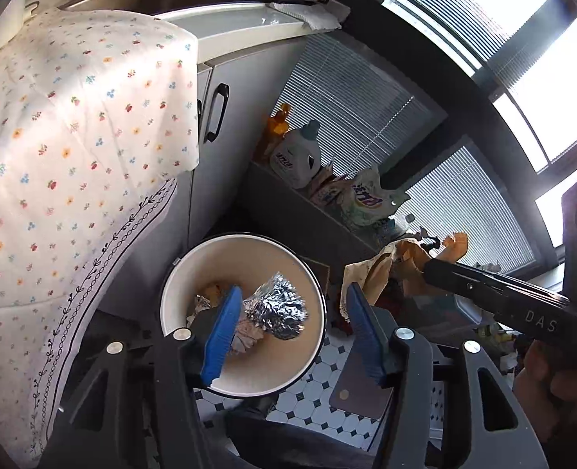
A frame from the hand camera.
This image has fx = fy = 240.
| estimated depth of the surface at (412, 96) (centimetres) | 53.3 |
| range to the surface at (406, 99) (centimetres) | 54.8 |
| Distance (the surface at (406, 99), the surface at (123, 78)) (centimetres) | 68.5 |
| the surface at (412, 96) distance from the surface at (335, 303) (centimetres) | 97.8 |
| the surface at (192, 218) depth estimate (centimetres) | 62.8 |
